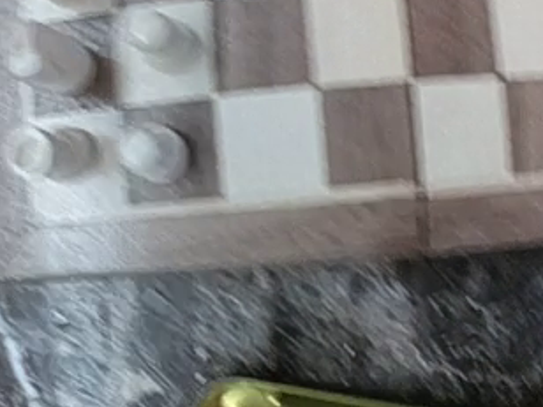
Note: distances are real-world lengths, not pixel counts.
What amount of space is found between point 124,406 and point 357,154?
0.407ft

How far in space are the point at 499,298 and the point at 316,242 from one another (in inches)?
2.95

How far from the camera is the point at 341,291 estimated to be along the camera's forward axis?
0.20 meters

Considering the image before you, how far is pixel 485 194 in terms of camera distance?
6.86 inches

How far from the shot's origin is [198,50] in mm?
176

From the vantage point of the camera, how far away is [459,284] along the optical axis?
0.20m

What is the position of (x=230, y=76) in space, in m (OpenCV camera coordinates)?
(-0.012, -0.037, 0.176)

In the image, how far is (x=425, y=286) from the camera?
0.20m

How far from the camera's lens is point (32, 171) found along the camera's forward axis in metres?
0.15

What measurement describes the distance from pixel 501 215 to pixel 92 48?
13.6cm

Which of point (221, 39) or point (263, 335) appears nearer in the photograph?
point (221, 39)

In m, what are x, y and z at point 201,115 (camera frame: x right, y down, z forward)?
(-0.021, -0.026, 0.177)

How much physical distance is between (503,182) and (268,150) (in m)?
0.07

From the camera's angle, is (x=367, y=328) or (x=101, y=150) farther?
(x=367, y=328)

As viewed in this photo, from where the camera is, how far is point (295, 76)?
0.17 metres

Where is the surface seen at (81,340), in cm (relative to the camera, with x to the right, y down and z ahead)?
(-6.9, 5.0, 20.9)

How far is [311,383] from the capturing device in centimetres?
20.7

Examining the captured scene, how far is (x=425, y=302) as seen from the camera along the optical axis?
0.666ft

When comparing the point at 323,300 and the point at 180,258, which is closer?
the point at 180,258

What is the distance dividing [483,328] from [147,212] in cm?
12.2

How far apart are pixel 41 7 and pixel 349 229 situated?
0.12m
